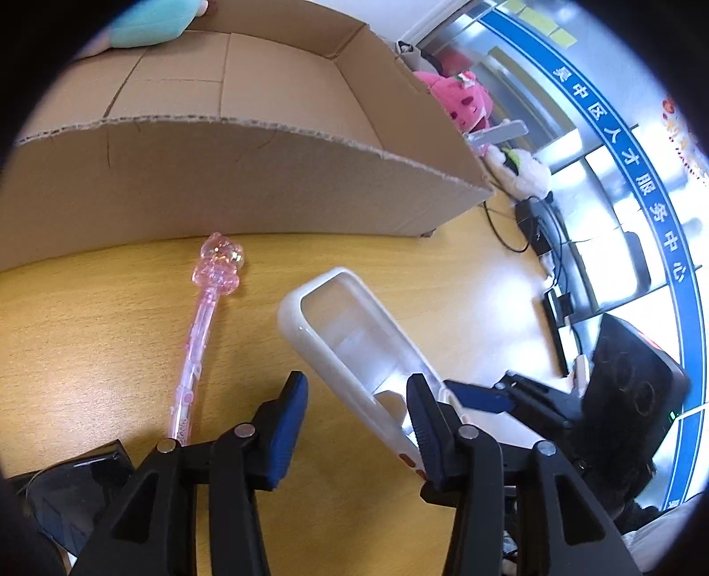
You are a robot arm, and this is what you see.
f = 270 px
Operator: The cardboard box at x=221, y=186: less than 20 cm from camera? Yes or no?
Robot: Yes
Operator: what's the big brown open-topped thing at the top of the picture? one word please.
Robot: box
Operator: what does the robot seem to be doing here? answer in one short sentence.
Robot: it seems to be handling a white frame-like case over a table.
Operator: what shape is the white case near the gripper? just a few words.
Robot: rectangle with rounded corners
